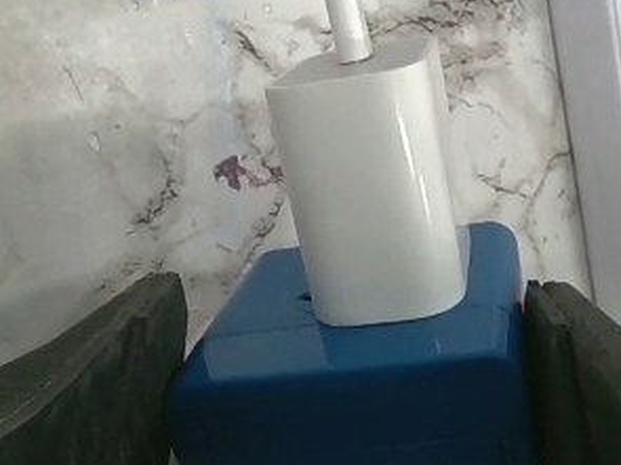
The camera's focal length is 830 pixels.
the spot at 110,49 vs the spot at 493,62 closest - the spot at 110,49
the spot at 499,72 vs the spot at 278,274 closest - the spot at 278,274
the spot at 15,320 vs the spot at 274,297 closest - the spot at 274,297
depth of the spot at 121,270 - 0.202 m
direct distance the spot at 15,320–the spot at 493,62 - 0.194 m
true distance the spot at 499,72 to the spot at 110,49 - 0.159 m
